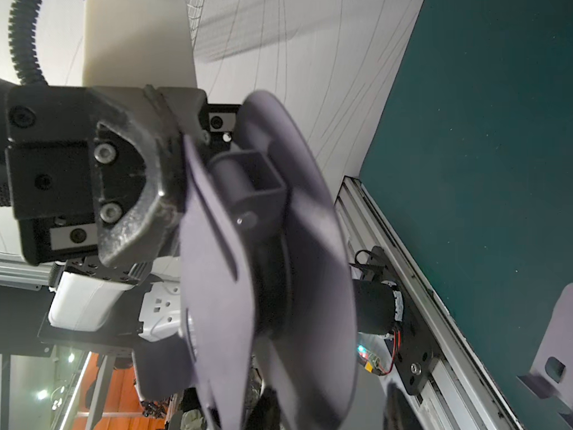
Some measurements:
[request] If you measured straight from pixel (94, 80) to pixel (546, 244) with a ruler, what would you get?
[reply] 34.1 cm
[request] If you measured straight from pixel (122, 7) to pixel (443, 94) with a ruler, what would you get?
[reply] 43.6 cm
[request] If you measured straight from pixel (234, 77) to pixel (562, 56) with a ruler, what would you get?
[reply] 45.8 cm
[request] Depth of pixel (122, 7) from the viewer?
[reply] 15.0 cm
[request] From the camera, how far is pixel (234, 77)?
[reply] 61.9 cm
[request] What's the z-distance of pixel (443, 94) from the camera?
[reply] 48.0 cm
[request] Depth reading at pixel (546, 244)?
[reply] 30.4 cm
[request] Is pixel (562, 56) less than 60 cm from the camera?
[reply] Yes
